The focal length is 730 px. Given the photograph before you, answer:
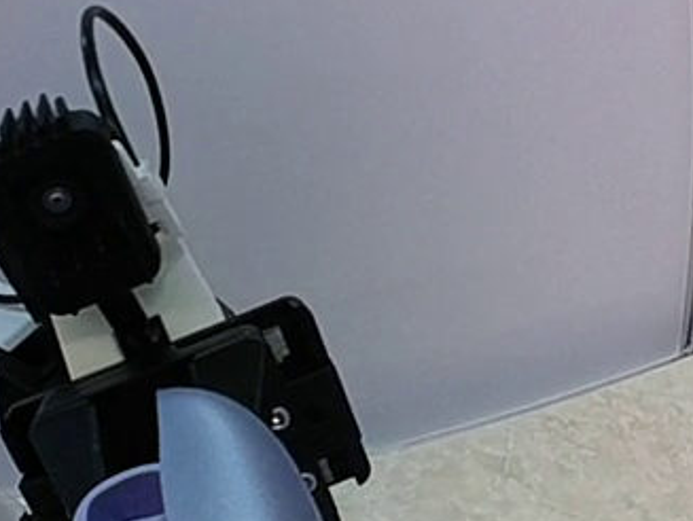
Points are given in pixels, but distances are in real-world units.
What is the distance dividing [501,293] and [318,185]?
236 millimetres

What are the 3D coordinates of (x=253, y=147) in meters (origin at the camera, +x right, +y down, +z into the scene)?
(-0.083, -0.101, 0.637)

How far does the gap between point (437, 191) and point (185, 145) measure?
0.244m

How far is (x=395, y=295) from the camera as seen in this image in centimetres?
73.0

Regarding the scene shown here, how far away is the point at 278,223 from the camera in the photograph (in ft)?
2.205

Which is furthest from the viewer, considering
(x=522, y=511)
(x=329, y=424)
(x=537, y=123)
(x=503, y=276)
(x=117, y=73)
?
(x=503, y=276)

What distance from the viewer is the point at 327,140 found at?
2.133 ft

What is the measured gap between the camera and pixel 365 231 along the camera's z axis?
69.6 centimetres

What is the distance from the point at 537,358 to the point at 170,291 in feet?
2.033

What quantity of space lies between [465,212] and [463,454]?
24.8 cm

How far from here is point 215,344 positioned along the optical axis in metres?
0.196

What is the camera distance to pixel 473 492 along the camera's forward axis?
0.680 m

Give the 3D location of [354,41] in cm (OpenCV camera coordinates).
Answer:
(0.9, -19.3, 61.8)

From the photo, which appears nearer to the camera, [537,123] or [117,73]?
[117,73]

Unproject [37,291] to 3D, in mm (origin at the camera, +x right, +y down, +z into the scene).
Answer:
(-81, 8, 178)

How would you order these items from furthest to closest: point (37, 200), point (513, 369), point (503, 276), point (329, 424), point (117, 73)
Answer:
point (513, 369)
point (503, 276)
point (117, 73)
point (329, 424)
point (37, 200)

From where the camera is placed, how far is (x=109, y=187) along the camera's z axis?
17.0 cm

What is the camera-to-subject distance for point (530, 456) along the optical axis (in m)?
0.711

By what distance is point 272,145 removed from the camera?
25.18 inches

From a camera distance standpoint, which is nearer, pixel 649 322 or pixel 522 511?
pixel 522 511

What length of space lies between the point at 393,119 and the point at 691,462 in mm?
451

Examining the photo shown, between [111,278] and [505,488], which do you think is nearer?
[111,278]

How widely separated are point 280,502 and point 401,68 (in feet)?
1.908
